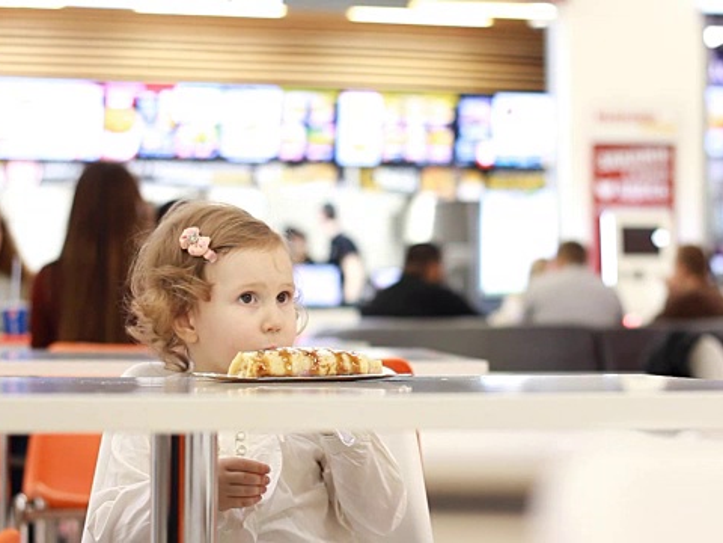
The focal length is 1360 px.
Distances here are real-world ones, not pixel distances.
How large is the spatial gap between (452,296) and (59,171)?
307cm

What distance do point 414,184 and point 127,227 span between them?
19.0 feet

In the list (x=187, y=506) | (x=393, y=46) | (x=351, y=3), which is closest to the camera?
(x=187, y=506)

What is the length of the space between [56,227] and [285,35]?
7.15 ft

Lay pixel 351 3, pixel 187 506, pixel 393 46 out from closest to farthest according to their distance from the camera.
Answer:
pixel 187 506, pixel 351 3, pixel 393 46

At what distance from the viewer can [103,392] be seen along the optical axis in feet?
3.61

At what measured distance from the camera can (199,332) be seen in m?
1.66

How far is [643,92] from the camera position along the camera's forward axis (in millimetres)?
9066

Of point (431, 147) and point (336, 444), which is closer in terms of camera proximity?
point (336, 444)

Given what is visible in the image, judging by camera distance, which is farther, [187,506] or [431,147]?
[431,147]

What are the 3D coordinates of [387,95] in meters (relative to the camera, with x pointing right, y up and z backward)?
(0.18, 1.20, -9.32)

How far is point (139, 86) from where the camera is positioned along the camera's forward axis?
8988mm

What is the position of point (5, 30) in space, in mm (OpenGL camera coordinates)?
(-2429, 1638, -9310)

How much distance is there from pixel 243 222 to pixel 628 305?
7.48 m

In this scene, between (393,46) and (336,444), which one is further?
(393,46)

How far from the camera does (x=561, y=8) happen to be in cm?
914

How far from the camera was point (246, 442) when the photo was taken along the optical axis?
1.58 meters

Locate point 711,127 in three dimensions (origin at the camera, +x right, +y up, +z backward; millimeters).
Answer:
(2523, 1036, -9823)

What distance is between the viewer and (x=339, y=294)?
29.6 feet

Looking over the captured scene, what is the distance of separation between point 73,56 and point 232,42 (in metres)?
1.11

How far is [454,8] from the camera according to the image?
9069 mm

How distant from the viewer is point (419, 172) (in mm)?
9312

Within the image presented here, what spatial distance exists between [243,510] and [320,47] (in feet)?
27.5
